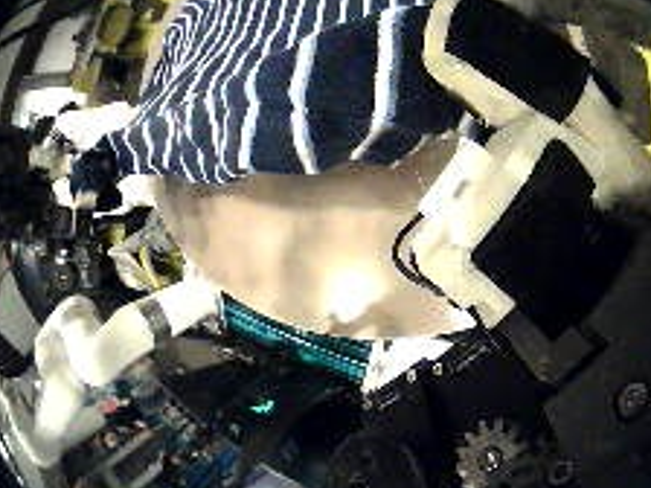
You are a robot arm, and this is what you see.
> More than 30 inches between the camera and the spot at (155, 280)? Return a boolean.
true
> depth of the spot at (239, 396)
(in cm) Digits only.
29.1
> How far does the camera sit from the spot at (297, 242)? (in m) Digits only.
0.257
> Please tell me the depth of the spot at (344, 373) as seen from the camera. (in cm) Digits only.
36.2
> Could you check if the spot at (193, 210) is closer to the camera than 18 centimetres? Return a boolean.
false
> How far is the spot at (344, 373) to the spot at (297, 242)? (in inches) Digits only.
10.5
